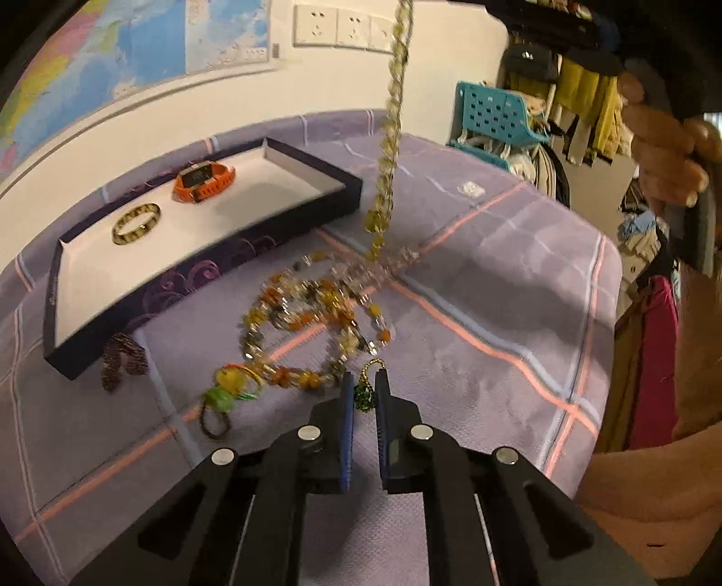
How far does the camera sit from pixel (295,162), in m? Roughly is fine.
0.28 m
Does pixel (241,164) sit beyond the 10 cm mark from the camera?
yes
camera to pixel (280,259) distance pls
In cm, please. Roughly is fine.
20 cm
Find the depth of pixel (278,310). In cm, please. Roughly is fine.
16 cm
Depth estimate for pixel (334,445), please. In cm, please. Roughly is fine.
8 cm
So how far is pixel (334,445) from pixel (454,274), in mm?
166 mm
